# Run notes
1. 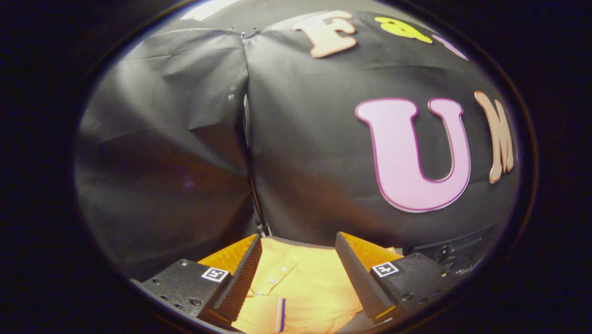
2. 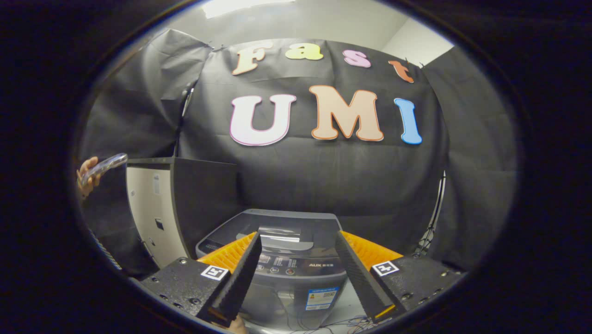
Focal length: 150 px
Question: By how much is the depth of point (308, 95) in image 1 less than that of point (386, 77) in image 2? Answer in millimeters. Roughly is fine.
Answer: 282mm

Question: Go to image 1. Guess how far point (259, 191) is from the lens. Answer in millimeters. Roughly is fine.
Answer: 368mm

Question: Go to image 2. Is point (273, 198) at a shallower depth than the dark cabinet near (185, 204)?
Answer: no

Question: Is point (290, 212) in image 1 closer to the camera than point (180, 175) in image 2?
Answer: no

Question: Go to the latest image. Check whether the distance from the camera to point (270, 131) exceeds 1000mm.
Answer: no

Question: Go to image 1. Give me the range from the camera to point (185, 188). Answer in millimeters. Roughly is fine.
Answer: 261mm

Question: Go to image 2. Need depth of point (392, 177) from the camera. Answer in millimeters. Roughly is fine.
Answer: 549mm

